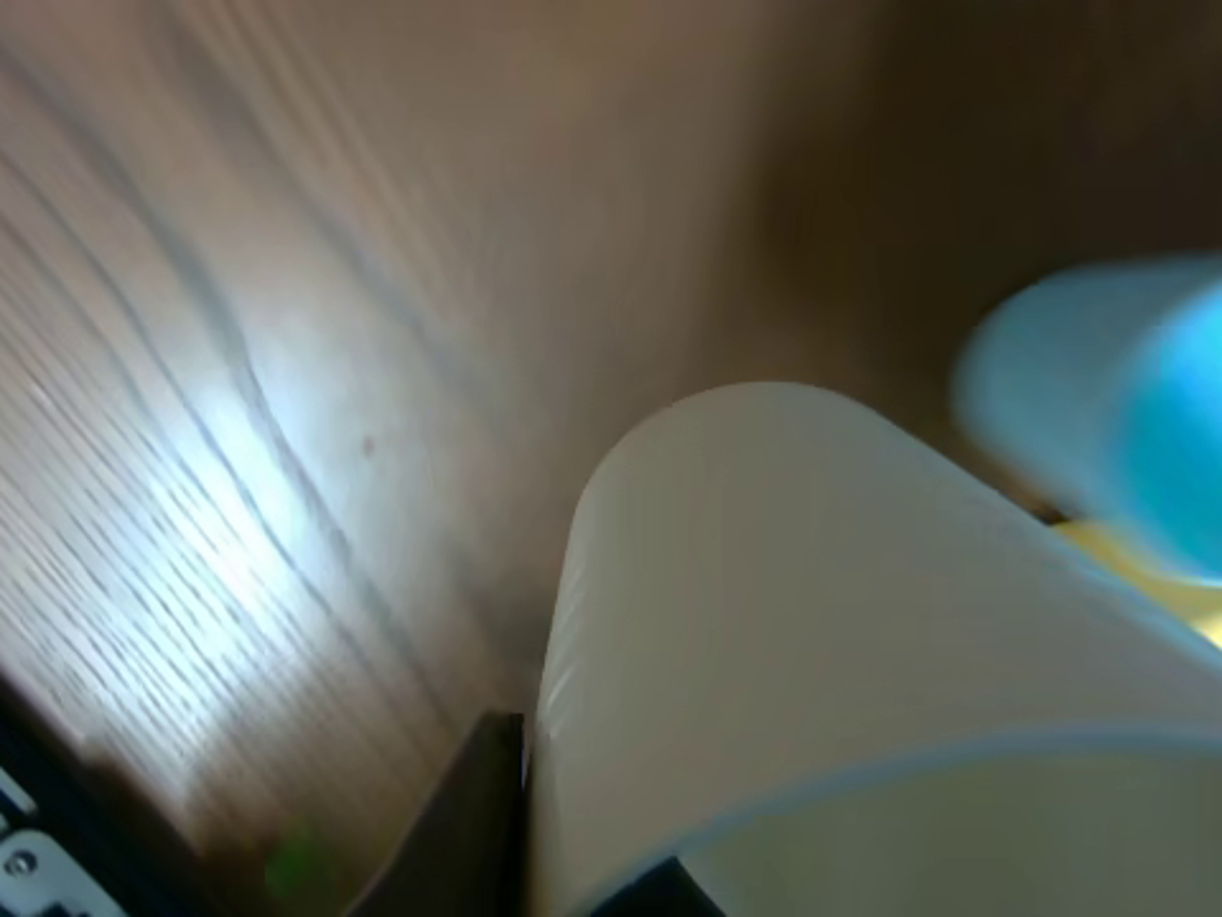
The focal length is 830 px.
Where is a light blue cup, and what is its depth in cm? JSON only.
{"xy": [1197, 419], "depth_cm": 20.2}
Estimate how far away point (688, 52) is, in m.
0.25
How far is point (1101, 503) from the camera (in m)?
0.21
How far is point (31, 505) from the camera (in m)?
0.28
